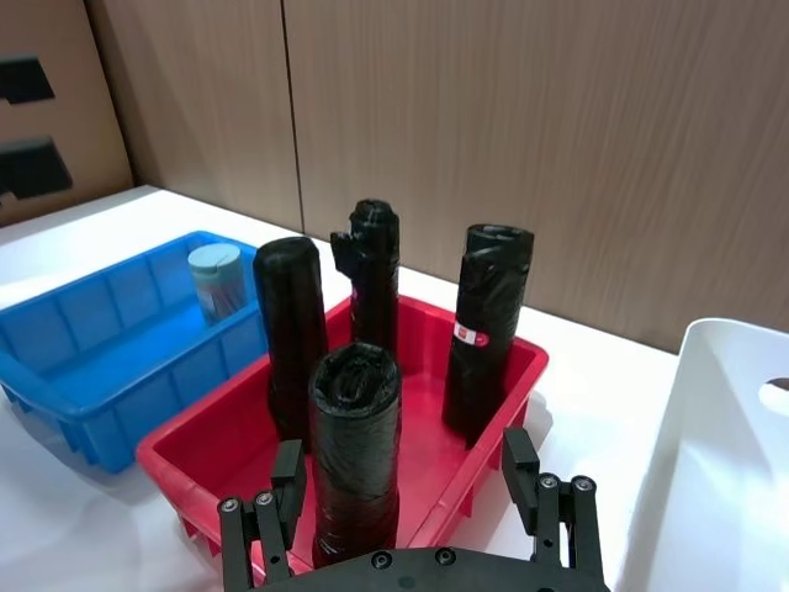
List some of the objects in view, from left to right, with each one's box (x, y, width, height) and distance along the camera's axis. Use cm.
- blue plastic bin: [0, 232, 268, 240]; 46.1 cm
- red plastic bin: [137, 296, 412, 278]; 33.5 cm
- black plastic bag roll: [253, 237, 75, 209]; 29.1 cm
- black plastic bag roll: [309, 342, 93, 225]; 20.1 cm
- black plastic bag roll: [330, 200, 69, 155]; 36.7 cm
- black plastic bag roll: [443, 224, 91, 224]; 31.5 cm
- white plastic bin: [619, 319, 170, 273]; 33.0 cm

